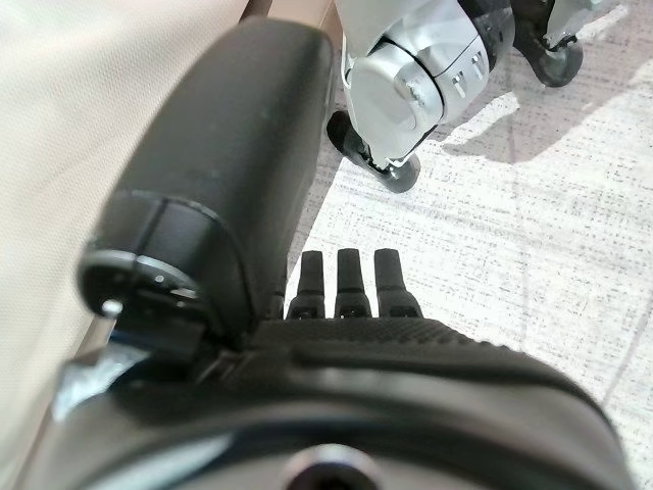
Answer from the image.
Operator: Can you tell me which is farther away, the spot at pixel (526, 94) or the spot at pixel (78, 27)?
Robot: the spot at pixel (526, 94)
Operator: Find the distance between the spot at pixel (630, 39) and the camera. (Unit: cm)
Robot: 47 cm
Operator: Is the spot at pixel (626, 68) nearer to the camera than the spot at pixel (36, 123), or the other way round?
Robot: the spot at pixel (36, 123)
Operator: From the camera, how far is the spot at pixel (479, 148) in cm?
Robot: 51 cm
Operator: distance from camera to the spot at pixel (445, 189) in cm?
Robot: 52 cm
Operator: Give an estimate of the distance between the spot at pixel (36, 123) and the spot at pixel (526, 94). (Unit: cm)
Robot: 65 cm
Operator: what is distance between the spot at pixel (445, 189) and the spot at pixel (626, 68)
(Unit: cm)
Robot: 33 cm
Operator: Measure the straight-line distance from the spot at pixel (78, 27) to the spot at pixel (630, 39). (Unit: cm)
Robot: 75 cm
